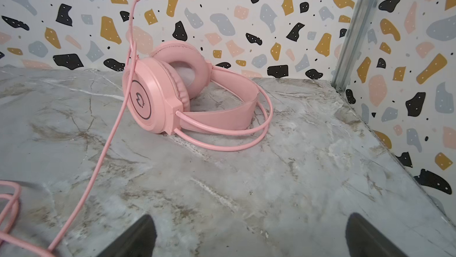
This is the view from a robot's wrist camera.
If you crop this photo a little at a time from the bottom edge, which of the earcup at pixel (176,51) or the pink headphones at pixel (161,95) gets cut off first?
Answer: The pink headphones.
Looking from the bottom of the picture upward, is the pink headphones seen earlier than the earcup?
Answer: Yes.
